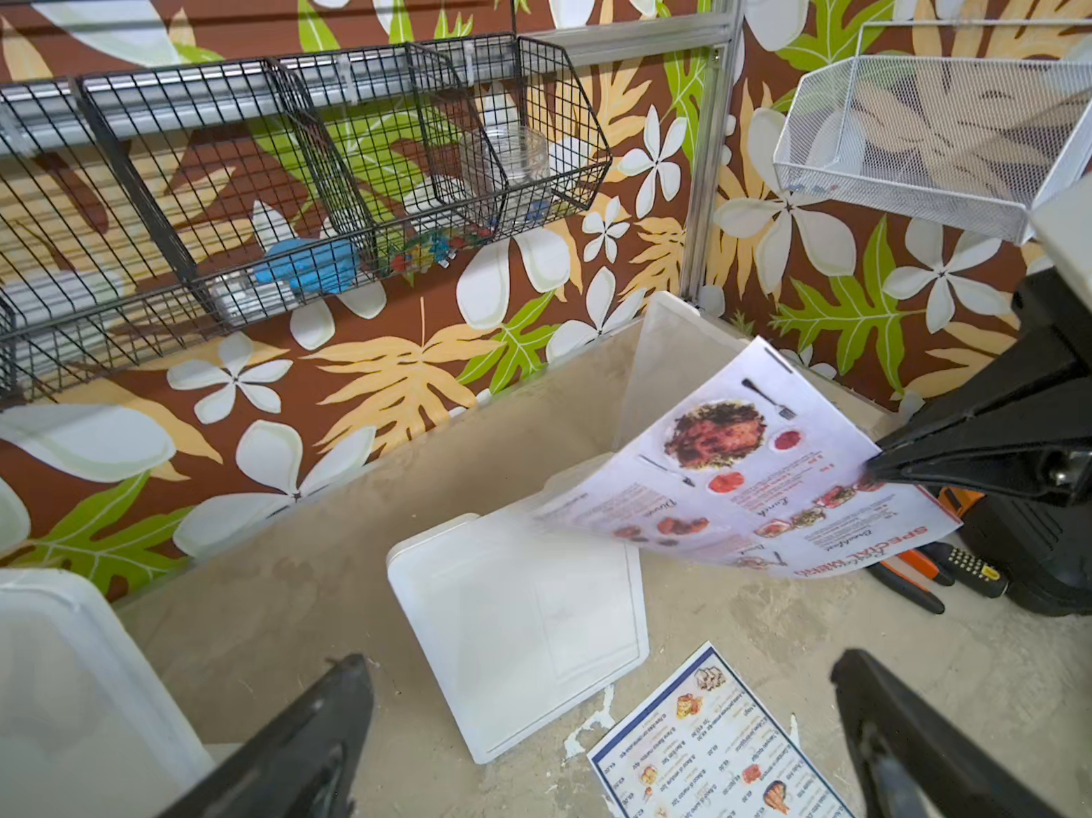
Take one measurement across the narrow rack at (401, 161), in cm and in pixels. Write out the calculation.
True size ≈ 17.4 cm
Opposite edges: (208, 64), (281, 312)
Size in pixels = √((281 - 208)² + (312 - 64)²) = 259 px
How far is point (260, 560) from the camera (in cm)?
51.2
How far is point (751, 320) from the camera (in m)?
0.885
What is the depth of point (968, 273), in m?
0.588
